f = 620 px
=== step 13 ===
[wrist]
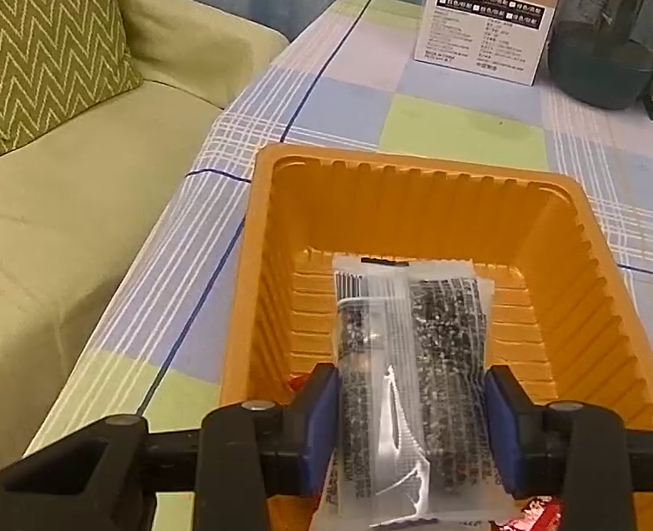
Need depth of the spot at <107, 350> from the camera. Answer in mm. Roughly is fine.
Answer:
344 mm.
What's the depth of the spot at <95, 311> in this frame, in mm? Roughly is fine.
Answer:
860 mm.
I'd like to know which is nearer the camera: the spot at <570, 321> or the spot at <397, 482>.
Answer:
The spot at <397, 482>.
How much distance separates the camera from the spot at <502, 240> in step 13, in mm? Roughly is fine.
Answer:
409 mm.
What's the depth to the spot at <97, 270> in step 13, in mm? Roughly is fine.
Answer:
850 mm.
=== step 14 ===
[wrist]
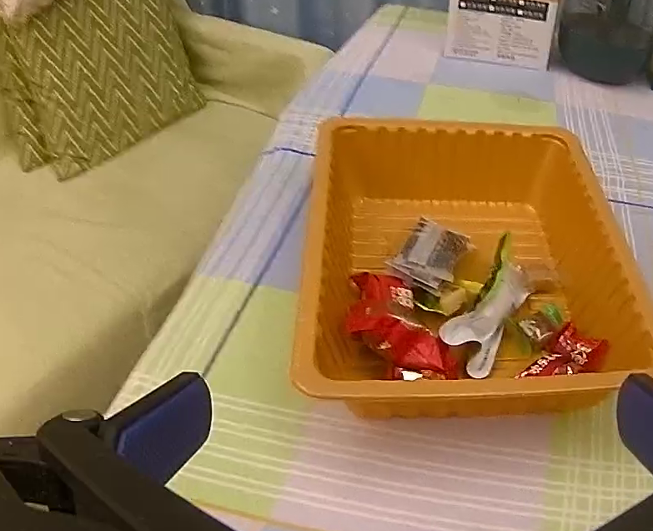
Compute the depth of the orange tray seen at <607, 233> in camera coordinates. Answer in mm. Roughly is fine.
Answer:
395 mm.
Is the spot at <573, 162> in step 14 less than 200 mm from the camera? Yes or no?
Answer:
No.
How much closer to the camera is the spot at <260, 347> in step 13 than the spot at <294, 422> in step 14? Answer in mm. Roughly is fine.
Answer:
78 mm.
